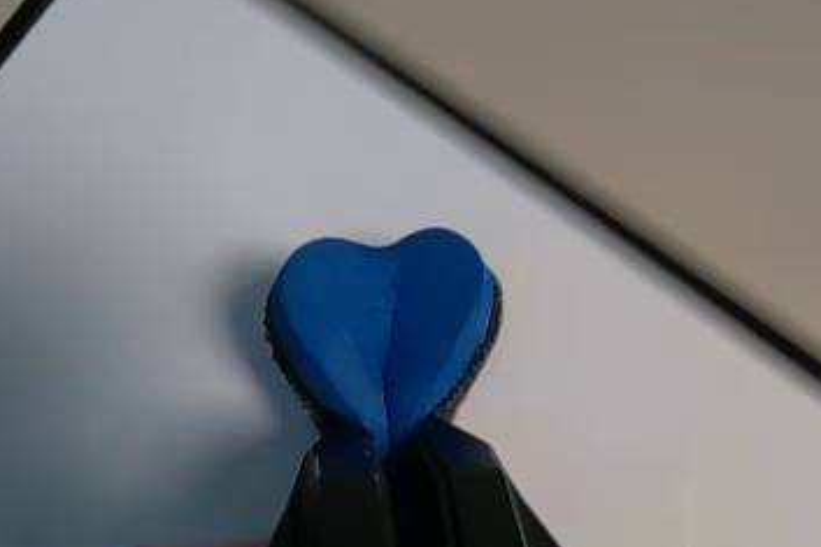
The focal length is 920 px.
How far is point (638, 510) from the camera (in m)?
0.175
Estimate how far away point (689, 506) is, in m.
0.174
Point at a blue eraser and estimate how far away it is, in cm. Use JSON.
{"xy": [375, 317], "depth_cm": 14.8}
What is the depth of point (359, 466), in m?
0.111
